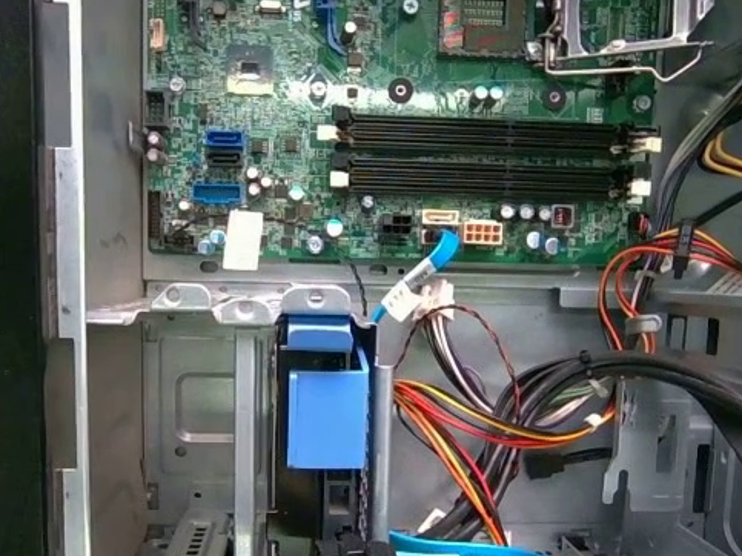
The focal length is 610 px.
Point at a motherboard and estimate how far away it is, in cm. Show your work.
Position in the image: (363, 102)
Edge pixels: (145, 104), (652, 112)
Apparent size = √((652 − 145)² + (112 − 104)²) = 507 px
Actual size ≈ 24.6 cm
Depth = focal length × actual size ÷ apparent size = 610 × 24.6 ÷ 507 = 29.6 cm
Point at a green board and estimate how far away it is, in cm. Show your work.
Position in the image: (397, 45)
Edge pixels: (168, 106), (651, 113)
Apparent size = √((651 − 168)² + (113 − 106)²) = 483 px
Actual size ≈ 23.6 cm
Depth = focal length × actual size ÷ apparent size = 610 × 23.6 ÷ 483 = 29.8 cm
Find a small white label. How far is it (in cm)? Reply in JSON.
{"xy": [243, 237], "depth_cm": 23.5}
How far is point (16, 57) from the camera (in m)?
0.133
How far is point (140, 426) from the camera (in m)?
0.303
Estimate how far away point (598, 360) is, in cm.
26.7
